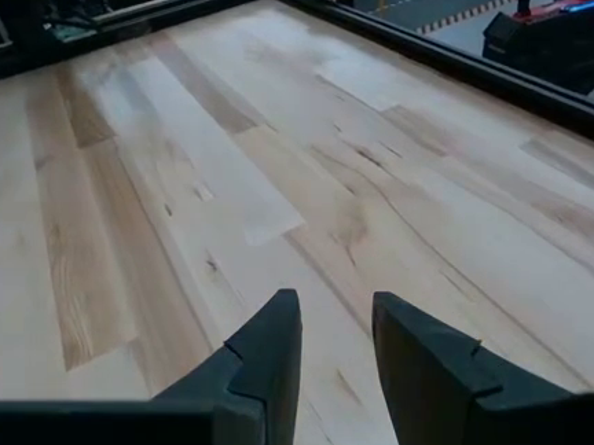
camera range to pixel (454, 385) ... 0.063 metres
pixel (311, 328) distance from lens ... 0.254 metres
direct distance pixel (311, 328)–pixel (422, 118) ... 0.244 metres
